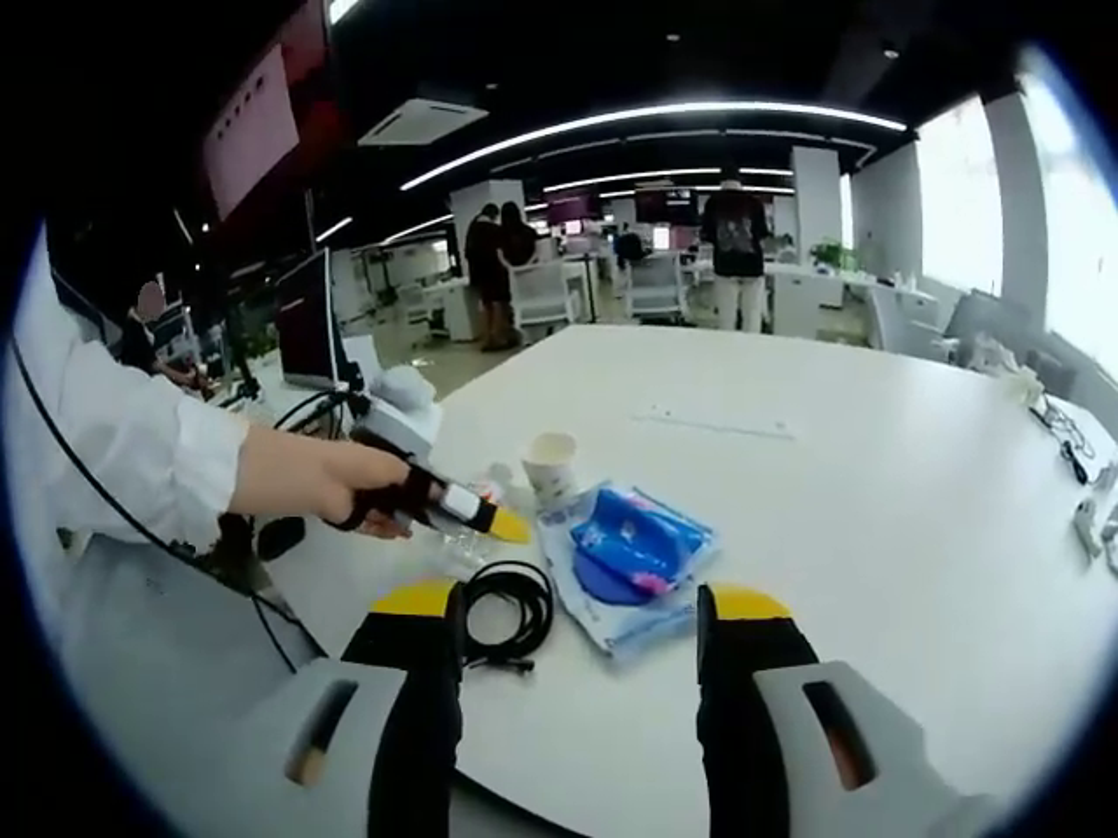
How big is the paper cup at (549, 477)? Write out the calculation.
Actual size ≈ 9.1 cm
Edge pixels: (548, 433), (551, 506)
Apparent size = √((551 - 548)² + (506 - 433)²) = 73 px
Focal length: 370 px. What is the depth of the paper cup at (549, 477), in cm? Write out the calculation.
Distance from the camera = focal length × actual size / apparent size = 370 × 9.1 / 73 = 46.1 cm
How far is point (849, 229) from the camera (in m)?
3.870
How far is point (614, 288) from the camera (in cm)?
502.4
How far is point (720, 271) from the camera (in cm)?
246.9
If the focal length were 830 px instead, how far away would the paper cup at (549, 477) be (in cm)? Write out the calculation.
Distance from the camera = focal length × actual size / apparent size = 830 × 9.1 / 73 = 103.5 cm
